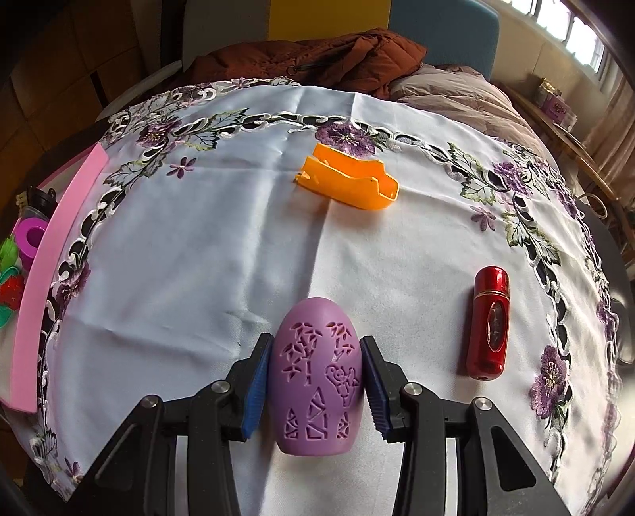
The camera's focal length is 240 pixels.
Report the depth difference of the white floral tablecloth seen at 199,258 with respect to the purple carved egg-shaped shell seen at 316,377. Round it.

about 2 inches

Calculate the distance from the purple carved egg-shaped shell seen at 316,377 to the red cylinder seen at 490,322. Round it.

about 4 inches

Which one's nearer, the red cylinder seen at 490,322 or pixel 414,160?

the red cylinder seen at 490,322

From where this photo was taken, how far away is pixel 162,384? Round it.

about 4 inches

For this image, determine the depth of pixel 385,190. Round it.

about 6 inches

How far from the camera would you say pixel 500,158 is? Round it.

about 9 inches

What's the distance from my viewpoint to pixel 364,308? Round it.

about 5 inches

